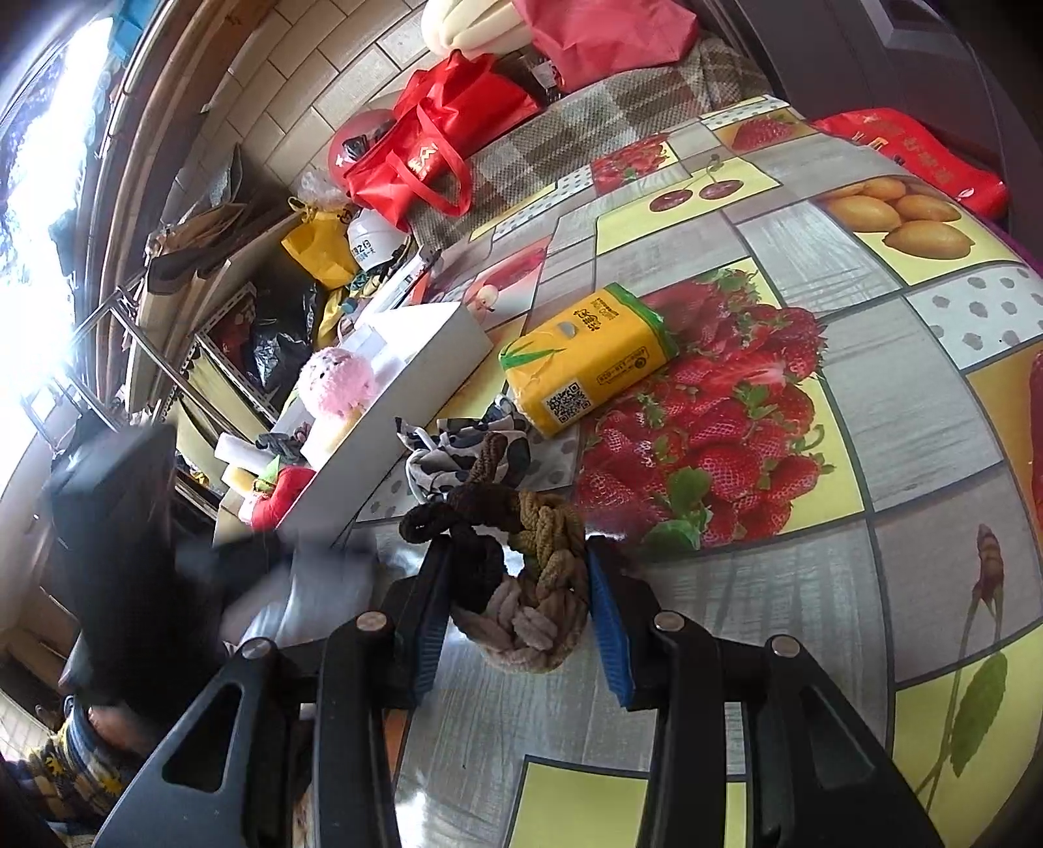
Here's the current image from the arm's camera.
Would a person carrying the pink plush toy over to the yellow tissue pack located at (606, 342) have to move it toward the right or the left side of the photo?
Right

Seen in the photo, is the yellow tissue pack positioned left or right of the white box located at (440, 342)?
Right

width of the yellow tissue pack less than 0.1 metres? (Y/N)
Y

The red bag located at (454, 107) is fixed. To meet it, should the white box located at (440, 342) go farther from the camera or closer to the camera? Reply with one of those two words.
Farther

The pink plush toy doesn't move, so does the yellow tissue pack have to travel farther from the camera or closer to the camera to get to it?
Farther

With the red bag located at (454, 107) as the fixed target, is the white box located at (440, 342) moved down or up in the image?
Up

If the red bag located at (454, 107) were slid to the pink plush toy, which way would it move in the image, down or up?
Down

